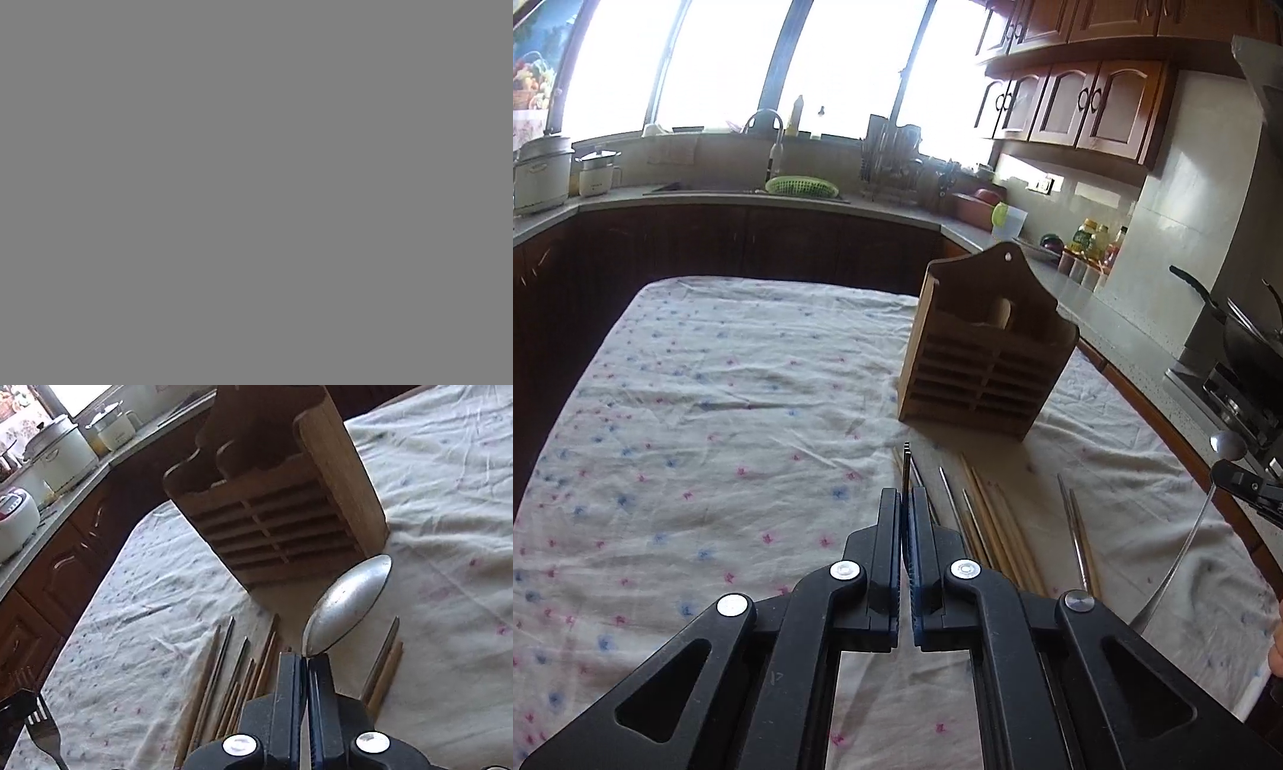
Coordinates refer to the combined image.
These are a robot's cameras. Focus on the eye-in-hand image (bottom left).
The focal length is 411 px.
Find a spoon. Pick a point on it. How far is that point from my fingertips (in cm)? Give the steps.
Where the fingertips would meet: at (301, 671), depth ≈ 12.9 cm
Spoon: at (346, 597), depth ≈ 12.0 cm
Ahead = object depth - fingertip depth = 12.0 - 12.9 = -0.9 cm
Right of the fingertips ≈ 1.3 cm
Down from the fingertips ≈ -2.5 cm
Distance = √(ahead² + right² + down²) = √((-0.9)² + 1.3² + (-2.5)²) = 3.0 cm
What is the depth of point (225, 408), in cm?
33.1
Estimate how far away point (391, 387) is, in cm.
123.3
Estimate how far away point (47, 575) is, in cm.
114.6
